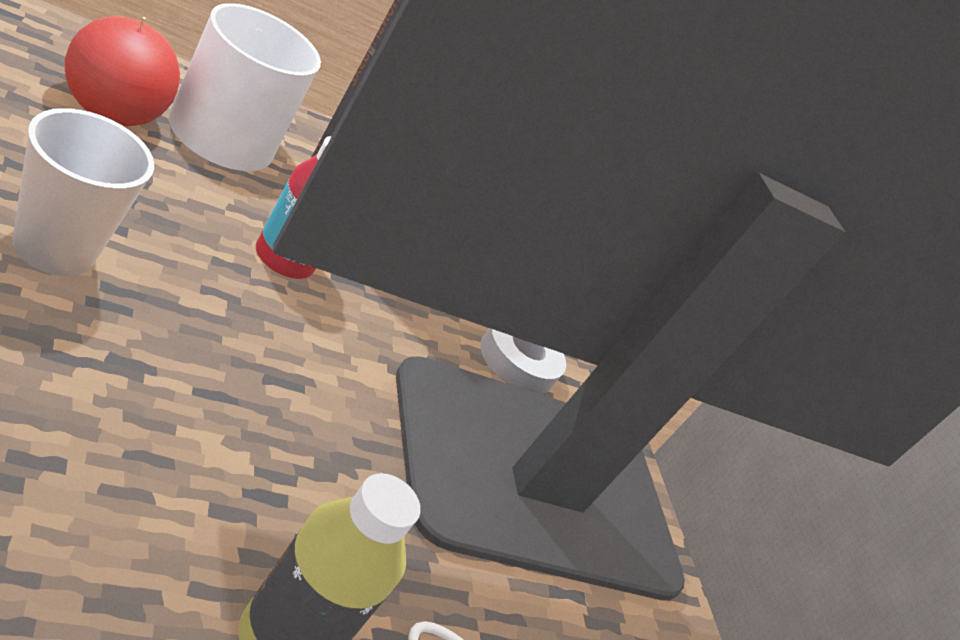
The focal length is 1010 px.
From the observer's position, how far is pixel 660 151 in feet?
1.815

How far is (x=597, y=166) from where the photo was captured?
554mm

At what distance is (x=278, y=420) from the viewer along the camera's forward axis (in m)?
0.640

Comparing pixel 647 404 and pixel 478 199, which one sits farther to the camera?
pixel 647 404

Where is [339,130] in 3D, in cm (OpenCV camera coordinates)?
(-7.2, -9.7, 51.8)

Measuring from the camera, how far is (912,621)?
3.245 ft

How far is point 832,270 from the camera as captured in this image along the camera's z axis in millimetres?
630

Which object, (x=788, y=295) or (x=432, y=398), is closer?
(x=788, y=295)

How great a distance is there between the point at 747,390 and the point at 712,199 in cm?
17.1

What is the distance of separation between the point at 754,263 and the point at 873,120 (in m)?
0.101

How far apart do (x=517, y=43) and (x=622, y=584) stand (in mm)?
374

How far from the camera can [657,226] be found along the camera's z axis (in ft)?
1.928

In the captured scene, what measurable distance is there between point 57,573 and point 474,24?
334 mm

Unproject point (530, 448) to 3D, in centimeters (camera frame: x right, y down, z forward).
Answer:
(3.5, 8.9, 69.7)

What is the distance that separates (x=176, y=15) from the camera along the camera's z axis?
7.543ft

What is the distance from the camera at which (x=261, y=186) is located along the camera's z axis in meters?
0.820

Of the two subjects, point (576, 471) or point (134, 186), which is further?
point (576, 471)

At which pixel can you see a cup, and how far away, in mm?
[68,202], 588 mm
